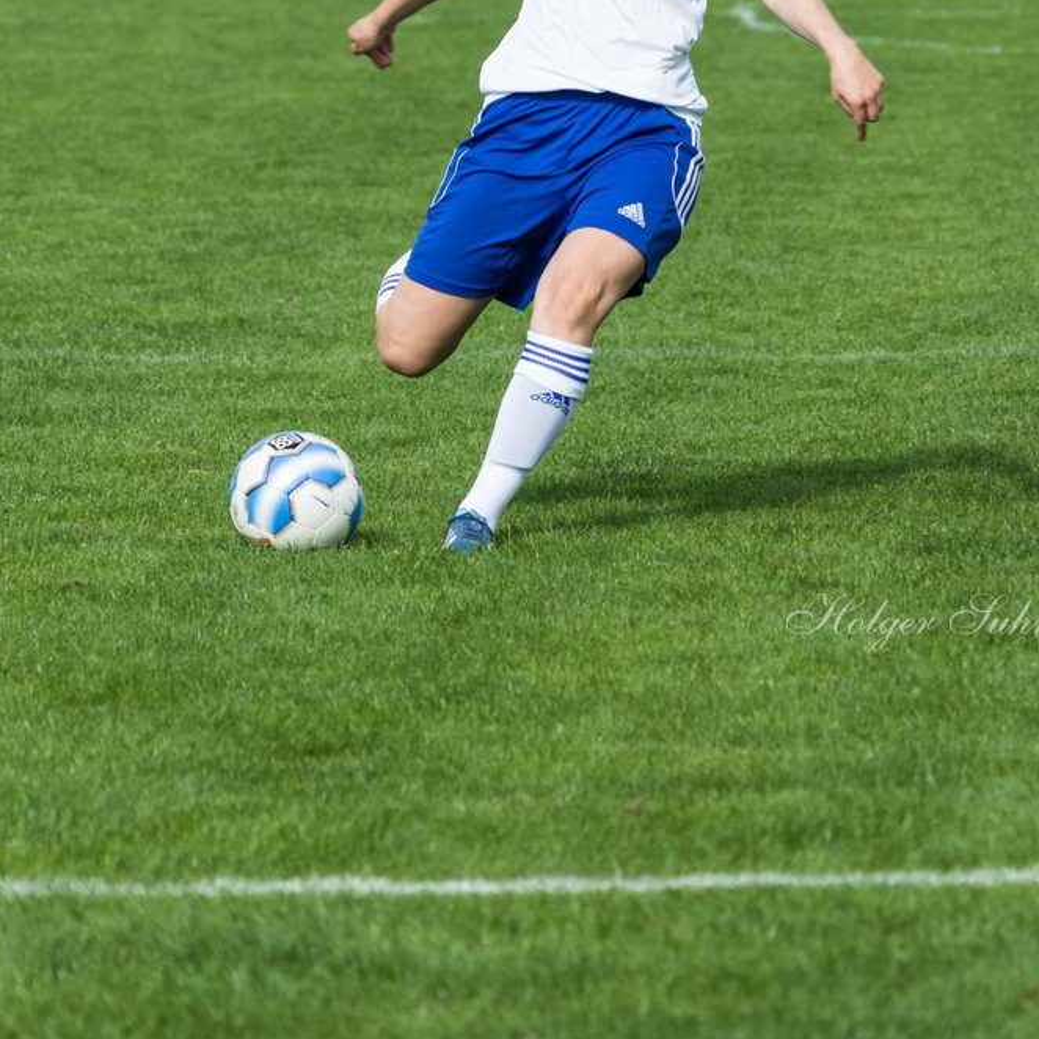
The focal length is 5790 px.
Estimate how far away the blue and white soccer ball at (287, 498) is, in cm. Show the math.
Endpoints: (228, 494), (363, 494)
Real span ~ 28.4 cm
Span in pixels = 363 - 228 = 135 px
Distance from the camera = focal length * real span / span in pixels = 5790 * 28.4 / 135 = 1218.0 cm
